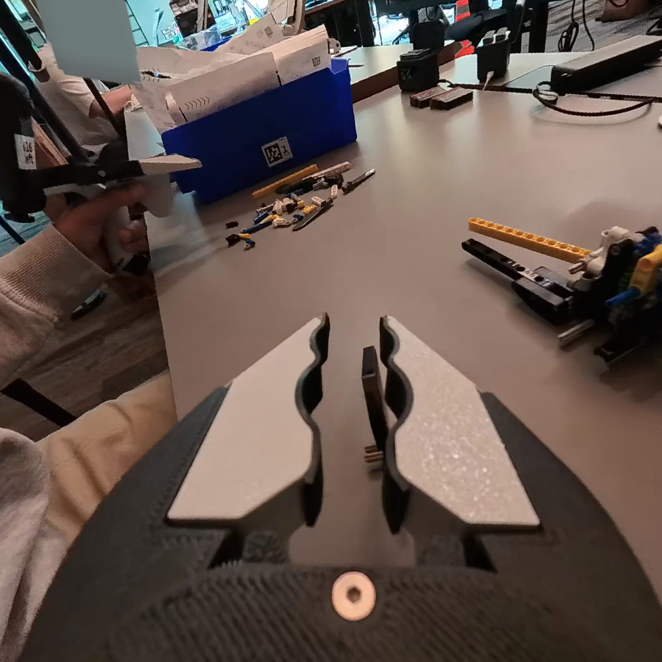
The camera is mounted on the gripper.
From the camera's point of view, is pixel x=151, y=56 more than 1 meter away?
No.

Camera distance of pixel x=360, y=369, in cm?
23.7 centimeters.

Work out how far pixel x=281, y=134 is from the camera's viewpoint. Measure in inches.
21.5 inches.

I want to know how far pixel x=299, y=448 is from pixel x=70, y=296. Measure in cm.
43.1 centimeters.

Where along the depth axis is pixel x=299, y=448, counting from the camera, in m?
0.076 meters.

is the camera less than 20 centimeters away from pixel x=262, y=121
No.

